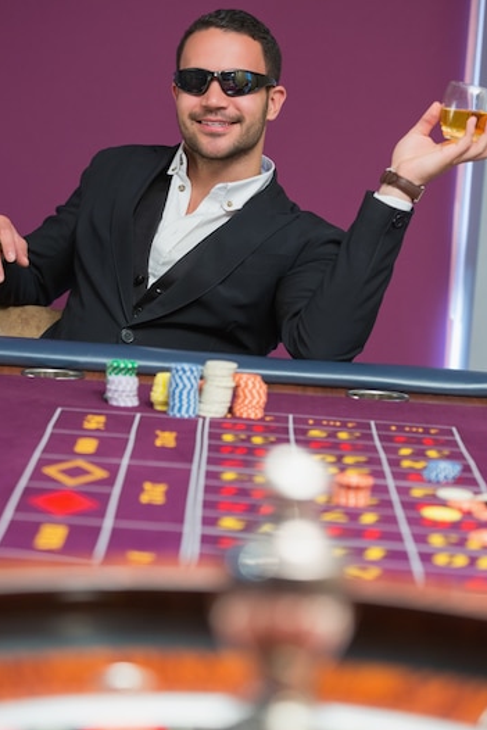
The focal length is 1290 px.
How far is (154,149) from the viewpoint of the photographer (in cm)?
301

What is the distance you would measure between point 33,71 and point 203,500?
362 centimetres

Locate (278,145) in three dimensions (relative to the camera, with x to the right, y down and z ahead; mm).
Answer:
(126, -798, 4666)

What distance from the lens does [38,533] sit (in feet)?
3.87

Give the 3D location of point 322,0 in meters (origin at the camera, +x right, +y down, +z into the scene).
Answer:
(0.28, -1.31, 4.62)

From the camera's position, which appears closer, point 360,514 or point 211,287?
point 360,514

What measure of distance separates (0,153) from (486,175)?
1747 mm

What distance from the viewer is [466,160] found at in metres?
2.46

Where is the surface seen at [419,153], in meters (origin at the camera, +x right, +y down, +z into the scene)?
(0.33, -0.40, 2.44)

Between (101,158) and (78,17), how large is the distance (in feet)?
6.04

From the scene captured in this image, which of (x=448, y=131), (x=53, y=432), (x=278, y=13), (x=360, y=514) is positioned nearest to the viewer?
(x=360, y=514)

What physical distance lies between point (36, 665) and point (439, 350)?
4151 millimetres

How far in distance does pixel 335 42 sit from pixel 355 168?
18.0 inches

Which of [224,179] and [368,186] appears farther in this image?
[368,186]

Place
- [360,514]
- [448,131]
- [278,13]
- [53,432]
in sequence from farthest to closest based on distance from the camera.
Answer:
[278,13] > [448,131] > [53,432] > [360,514]

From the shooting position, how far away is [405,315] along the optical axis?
15.7 feet

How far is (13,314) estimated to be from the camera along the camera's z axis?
2.76m

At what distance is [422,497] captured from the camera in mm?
1422

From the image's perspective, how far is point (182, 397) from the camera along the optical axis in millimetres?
1736

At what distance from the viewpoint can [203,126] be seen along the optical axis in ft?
9.08

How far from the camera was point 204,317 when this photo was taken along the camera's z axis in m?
2.71

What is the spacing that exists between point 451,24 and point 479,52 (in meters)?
0.15

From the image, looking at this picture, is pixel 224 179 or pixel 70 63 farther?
pixel 70 63
